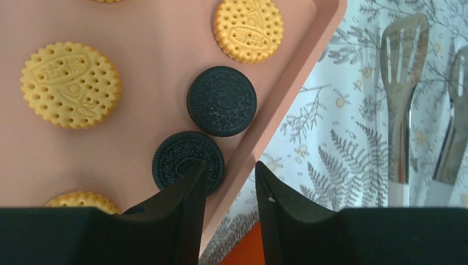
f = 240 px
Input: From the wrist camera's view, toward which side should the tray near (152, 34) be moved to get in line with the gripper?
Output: right
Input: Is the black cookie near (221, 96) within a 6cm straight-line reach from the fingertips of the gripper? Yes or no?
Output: yes
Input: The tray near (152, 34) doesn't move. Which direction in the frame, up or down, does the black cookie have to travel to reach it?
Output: up
